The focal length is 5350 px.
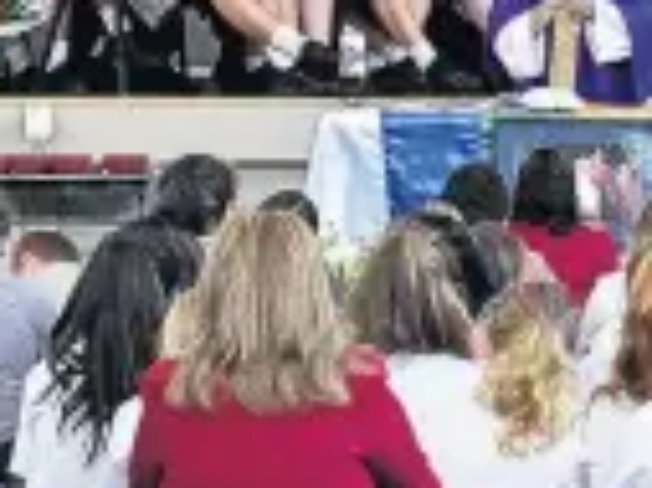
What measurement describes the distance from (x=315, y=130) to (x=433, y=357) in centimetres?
758

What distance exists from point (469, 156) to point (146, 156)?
1225 mm

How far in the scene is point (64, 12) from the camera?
1708 centimetres

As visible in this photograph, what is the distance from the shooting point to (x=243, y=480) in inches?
332

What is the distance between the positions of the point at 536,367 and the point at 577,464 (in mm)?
266

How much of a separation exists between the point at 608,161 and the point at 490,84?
189cm

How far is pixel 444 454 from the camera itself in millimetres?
9125

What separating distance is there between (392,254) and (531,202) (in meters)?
4.31

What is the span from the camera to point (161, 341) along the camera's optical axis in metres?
8.89

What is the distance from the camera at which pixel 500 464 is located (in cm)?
918

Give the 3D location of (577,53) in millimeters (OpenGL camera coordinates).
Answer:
(777, 587, -16525)

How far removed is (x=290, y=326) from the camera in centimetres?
821

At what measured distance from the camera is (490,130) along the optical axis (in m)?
15.9

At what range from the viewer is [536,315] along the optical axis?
29.9 ft

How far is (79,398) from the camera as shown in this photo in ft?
30.4

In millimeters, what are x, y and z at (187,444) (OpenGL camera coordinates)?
(-218, -315, -8425)

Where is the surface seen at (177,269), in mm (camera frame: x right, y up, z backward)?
(-273, -47, -9830)
